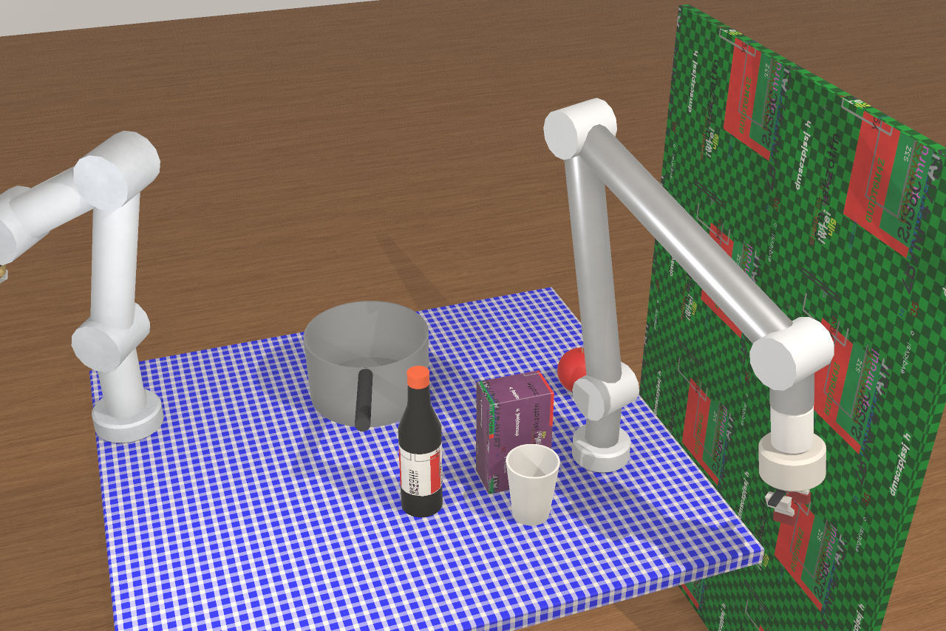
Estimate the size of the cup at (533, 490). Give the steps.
Real span ≈ 11.2 cm
Edges: (533, 444), (533, 524)
Apparent span = 524 - 444 = 80 px
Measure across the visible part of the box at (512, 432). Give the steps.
Real span ≈ 10.8 cm
Edges: (476, 432), (551, 432)
Apparent span = 551 - 476 = 75 px
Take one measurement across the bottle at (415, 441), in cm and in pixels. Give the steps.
Real span ≈ 5.9 cm
Edges: (398, 441), (441, 441)
Apparent span = 441 - 398 = 43 px
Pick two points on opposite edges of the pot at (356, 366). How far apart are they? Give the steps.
Real span ≈ 19.0 cm
Edges: (307, 366), (428, 366)
Apparent span = 428 - 307 = 121 px
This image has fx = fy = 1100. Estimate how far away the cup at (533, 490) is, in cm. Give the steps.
Distance from the camera = focal length × real span / apparent span = 1100 × 11.2 / 80 = 154.0 cm
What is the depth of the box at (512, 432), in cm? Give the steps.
Distance from the camera = focal length × real span / apparent span = 1100 × 10.8 / 75 = 158.4 cm
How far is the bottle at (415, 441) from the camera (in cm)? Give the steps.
Distance from the camera = focal length × real span / apparent span = 1100 × 5.9 / 43 = 150.9 cm
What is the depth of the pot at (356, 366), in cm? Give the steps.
Distance from the camera = focal length × real span / apparent span = 1100 × 19.0 / 121 = 172.7 cm
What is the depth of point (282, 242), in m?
3.63
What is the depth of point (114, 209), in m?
1.47
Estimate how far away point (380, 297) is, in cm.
333.2
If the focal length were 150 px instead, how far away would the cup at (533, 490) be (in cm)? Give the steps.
Distance from the camera = focal length × real span / apparent span = 150 × 11.2 / 80 = 21.0 cm
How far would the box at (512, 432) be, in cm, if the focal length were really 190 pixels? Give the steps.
Distance from the camera = focal length × real span / apparent span = 190 × 10.8 / 75 = 27.4 cm
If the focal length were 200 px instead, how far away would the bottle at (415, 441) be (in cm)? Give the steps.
Distance from the camera = focal length × real span / apparent span = 200 × 5.9 / 43 = 27.4 cm
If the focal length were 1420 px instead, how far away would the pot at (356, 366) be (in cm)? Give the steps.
Distance from the camera = focal length × real span / apparent span = 1420 × 19.0 / 121 = 223.0 cm
